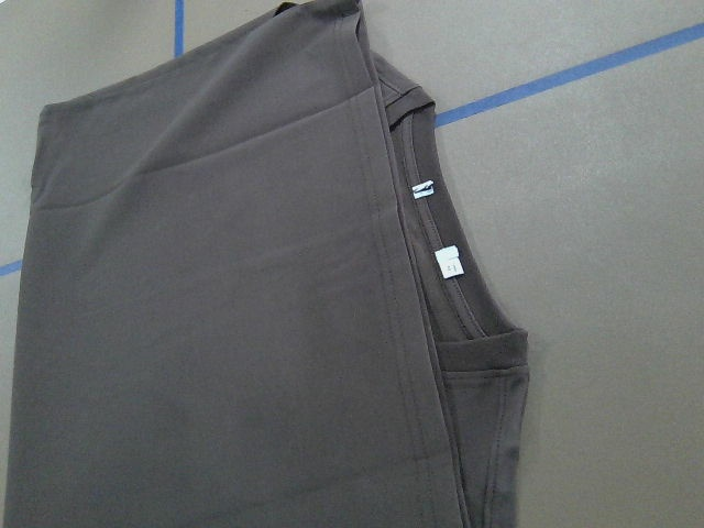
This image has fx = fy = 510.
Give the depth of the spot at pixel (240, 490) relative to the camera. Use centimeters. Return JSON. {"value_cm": 30.5}
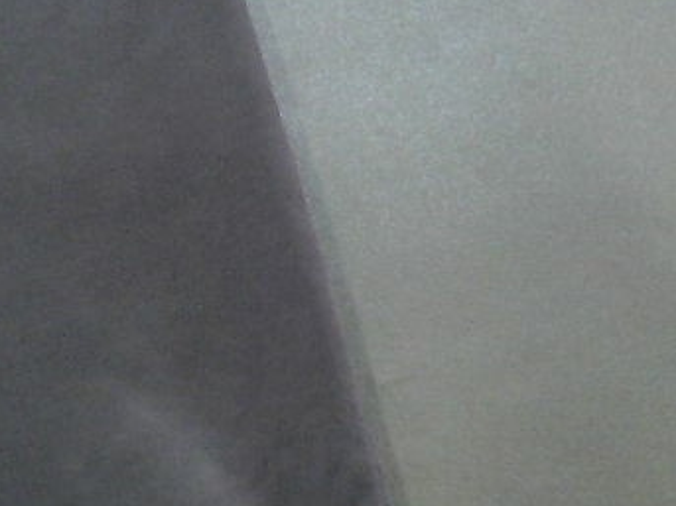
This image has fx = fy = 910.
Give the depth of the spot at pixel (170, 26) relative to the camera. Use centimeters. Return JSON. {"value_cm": 22.1}
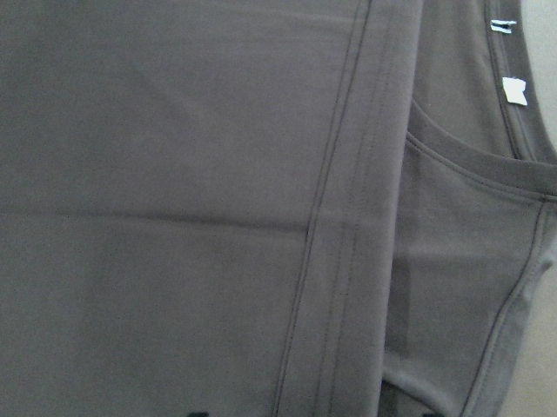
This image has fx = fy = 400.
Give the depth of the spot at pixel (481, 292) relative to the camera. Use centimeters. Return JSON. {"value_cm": 19.4}
